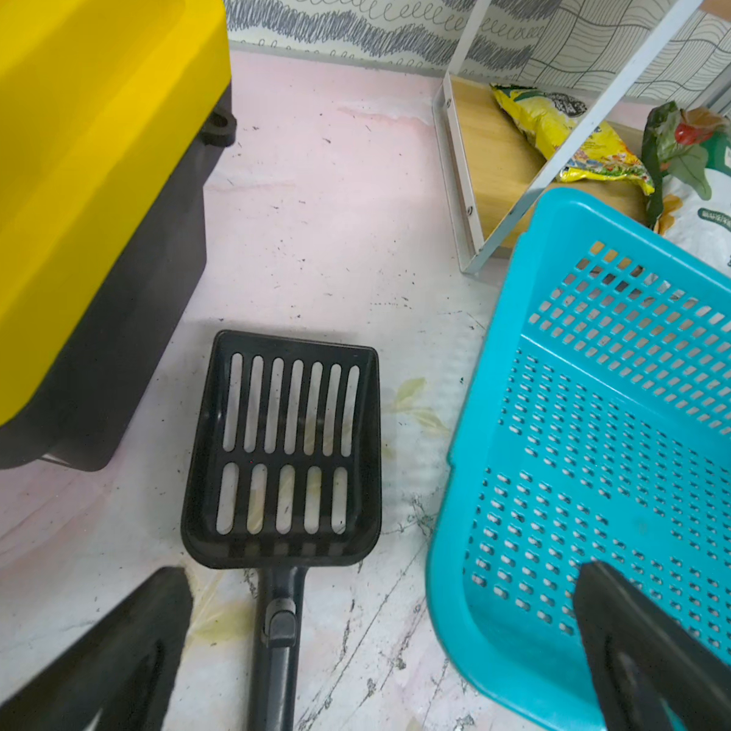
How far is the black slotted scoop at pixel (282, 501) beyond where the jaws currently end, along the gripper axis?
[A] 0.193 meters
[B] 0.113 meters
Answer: B
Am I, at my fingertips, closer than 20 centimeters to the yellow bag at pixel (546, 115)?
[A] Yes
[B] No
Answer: B
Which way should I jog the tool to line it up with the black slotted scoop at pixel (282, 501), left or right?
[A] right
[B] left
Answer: B
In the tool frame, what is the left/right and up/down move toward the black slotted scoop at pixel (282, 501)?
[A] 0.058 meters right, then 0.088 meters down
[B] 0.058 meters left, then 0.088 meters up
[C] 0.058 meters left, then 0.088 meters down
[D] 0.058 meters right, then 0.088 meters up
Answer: C
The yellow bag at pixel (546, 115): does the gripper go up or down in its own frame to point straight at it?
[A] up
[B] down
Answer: A
